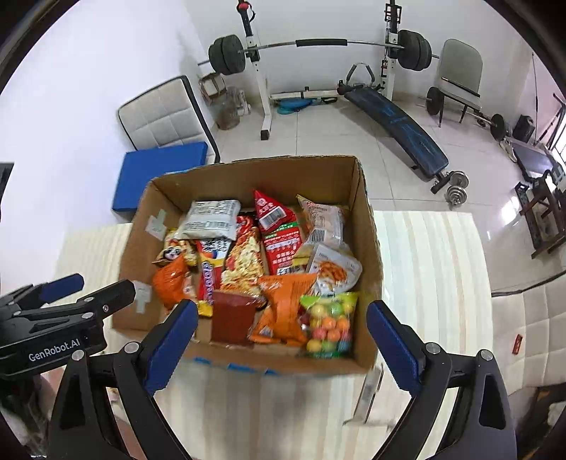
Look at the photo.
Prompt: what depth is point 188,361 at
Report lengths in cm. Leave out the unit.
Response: 30

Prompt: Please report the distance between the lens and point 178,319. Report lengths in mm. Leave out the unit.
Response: 83

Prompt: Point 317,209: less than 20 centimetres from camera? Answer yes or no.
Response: no

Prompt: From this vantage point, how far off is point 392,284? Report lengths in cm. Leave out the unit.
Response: 30

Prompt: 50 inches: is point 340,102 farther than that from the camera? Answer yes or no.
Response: yes

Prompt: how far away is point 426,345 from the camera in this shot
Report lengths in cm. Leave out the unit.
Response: 6

